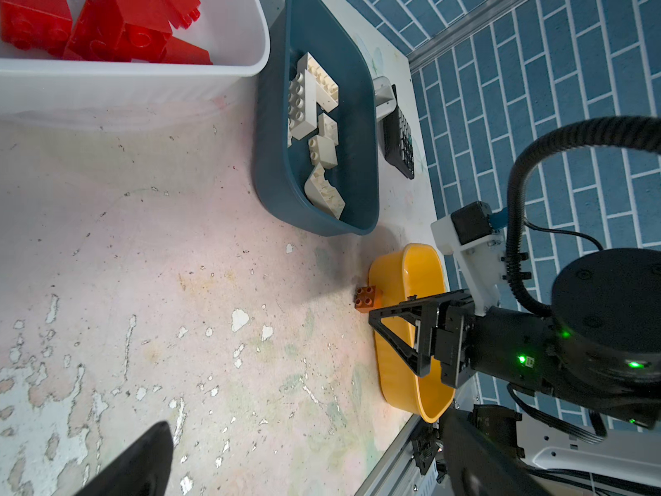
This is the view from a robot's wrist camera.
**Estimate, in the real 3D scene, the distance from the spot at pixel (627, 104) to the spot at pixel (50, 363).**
I get 36.1 inches.

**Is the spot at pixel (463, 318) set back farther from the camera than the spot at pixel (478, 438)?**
Yes.

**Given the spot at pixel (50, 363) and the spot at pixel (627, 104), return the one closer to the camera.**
The spot at pixel (50, 363) is closest.

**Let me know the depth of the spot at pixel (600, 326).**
The camera is 5.8 inches from the spot at pixel (600, 326).

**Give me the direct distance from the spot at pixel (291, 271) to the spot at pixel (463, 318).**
About 7.1 inches, straight-line.

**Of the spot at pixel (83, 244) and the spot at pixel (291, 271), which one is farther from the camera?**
The spot at pixel (291, 271) is the more distant one.

